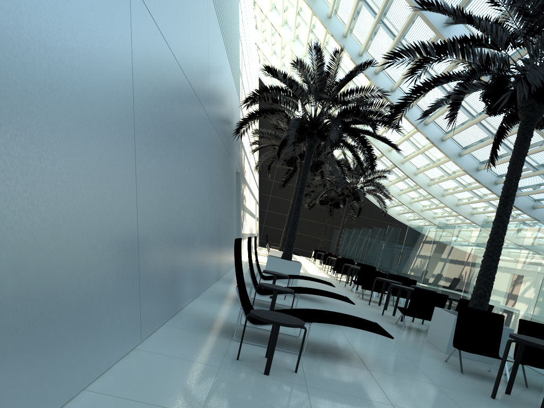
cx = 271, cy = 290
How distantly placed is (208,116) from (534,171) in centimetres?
1279

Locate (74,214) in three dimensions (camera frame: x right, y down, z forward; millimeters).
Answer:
(-1264, -481, 2959)

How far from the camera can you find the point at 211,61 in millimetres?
9369

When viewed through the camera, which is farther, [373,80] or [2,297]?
[373,80]

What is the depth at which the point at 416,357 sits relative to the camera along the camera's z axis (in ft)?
22.2

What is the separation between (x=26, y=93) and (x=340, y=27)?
19114mm

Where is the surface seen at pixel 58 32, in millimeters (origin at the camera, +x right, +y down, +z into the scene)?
(-1263, -1521, 2735)

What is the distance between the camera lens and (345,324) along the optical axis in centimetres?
539

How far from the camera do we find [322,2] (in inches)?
724

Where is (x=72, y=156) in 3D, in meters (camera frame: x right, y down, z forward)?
(-1.26, -0.84, 2.93)

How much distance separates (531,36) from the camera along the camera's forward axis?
6992mm

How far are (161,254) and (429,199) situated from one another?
25.2m

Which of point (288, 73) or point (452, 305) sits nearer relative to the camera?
point (452, 305)

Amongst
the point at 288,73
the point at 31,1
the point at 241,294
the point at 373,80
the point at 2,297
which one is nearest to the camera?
the point at 2,297

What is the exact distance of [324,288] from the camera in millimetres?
14290

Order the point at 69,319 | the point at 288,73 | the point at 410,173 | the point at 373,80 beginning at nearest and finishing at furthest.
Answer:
the point at 69,319, the point at 373,80, the point at 410,173, the point at 288,73

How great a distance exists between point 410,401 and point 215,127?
7.66 metres

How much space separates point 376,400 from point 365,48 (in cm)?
1720

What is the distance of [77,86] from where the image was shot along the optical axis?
300 cm

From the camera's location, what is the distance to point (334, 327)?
25.5ft

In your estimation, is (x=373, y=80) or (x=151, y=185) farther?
(x=373, y=80)

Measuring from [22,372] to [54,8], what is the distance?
208 centimetres

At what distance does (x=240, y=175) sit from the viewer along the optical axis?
17.3 metres
